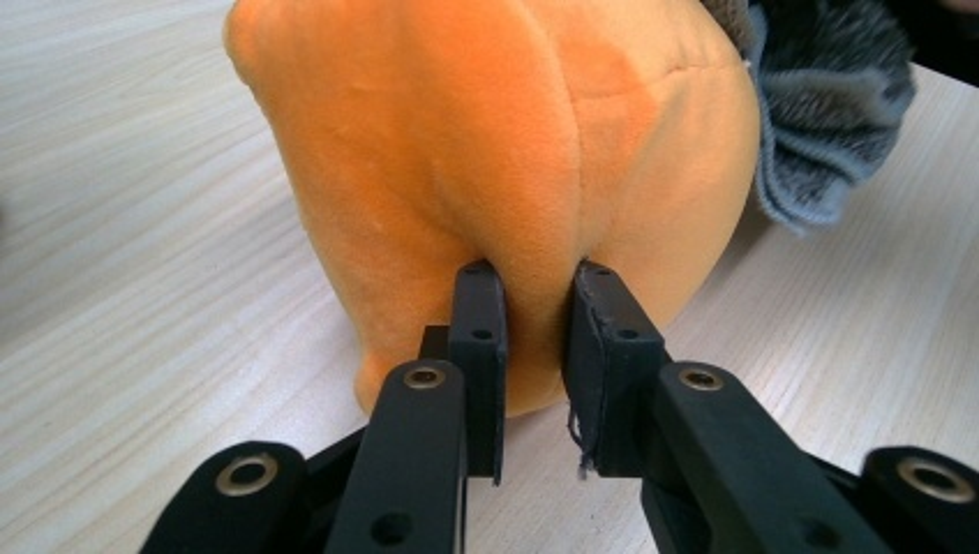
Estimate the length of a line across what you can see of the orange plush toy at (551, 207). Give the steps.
True span ≈ 10.4 cm
Edge pixels: (301, 207), (742, 207)
Apparent span = 742 - 301 = 441 px
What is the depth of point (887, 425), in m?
0.159
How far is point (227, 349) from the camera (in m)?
0.159
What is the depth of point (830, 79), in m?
0.154
